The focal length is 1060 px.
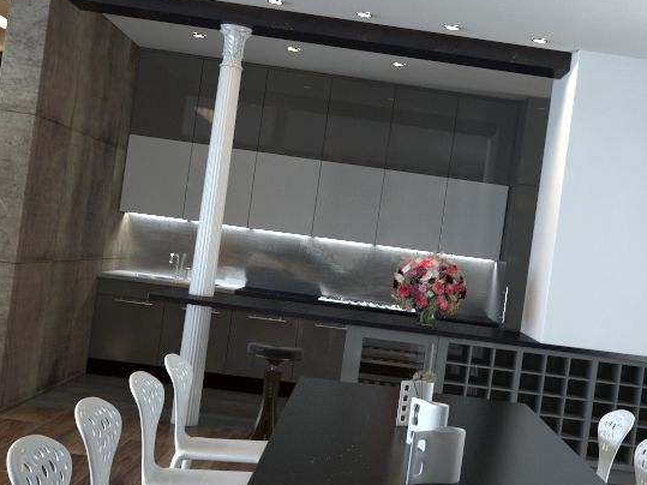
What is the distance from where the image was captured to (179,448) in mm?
4860

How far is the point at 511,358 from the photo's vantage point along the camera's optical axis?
7584mm

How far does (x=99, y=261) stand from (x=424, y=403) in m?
6.18

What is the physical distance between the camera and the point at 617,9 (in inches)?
237

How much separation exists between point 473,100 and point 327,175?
1.55m

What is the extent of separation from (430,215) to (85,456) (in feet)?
14.8

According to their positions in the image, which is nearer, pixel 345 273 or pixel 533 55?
pixel 533 55

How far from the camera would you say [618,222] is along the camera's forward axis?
286 inches

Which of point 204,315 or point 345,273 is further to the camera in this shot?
point 345,273

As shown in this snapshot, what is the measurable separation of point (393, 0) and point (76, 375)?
4.56 metres

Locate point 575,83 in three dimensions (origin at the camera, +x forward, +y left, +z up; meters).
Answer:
(7.27, -1.75, 1.11)

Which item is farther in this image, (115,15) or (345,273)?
(345,273)

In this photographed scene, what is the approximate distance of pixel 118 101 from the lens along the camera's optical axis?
9.57 m

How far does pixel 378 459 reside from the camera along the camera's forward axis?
3.64m

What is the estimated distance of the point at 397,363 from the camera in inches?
290

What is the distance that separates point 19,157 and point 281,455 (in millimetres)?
4500

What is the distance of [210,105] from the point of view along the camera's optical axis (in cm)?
1006

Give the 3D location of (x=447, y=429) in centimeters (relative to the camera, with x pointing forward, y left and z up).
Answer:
(347, -41, -61)

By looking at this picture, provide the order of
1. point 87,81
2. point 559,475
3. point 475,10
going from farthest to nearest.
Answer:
point 87,81 → point 475,10 → point 559,475

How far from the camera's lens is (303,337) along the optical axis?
378 inches

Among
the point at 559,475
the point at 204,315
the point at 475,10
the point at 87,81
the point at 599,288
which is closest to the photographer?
the point at 559,475

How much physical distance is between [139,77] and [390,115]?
7.67 feet

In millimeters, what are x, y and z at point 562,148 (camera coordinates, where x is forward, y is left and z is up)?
(7448, -1696, 672)
